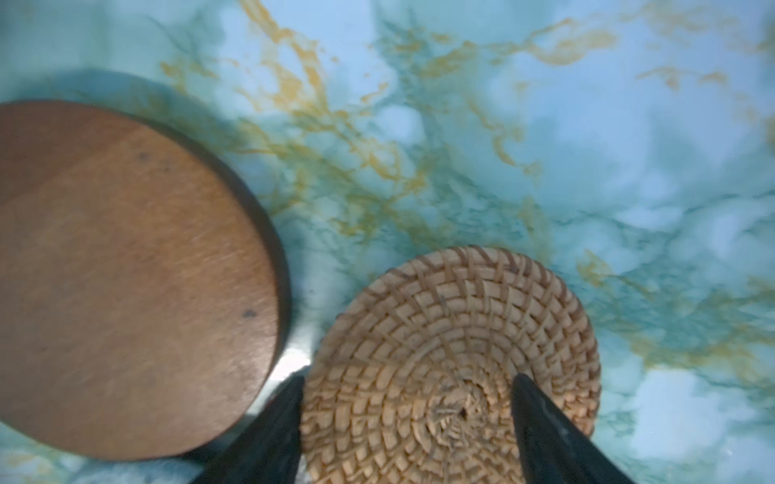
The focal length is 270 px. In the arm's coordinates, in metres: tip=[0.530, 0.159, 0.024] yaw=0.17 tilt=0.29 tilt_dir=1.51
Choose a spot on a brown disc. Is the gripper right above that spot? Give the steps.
Brown disc: at (469, 316)
Going straight down, the gripper lands at: (403, 391)
Error right in the image ≈ 0.019 m
Error up in the image ≈ 0.029 m
Image right, in the arm's axes = (cos(yaw), sin(yaw)) = (cos(0.17), sin(0.17)) = (0.986, 0.169)
Image up, in the arm's axes = (-sin(yaw), cos(yaw)) = (-0.169, 0.986)
Move = error right × image right + error up × image up = 0.019 × (0.986, 0.169) + 0.029 × (-0.169, 0.986) = (0.014, 0.032) m
Target = tip + move = (0.530, 0.159) + (0.014, 0.032) = (0.544, 0.191) m
Length of the move = √(0.014² + 0.032²) = 0.035 m
Lined up (within 0.02 m)? 0.035 ≥ 0.02, so no
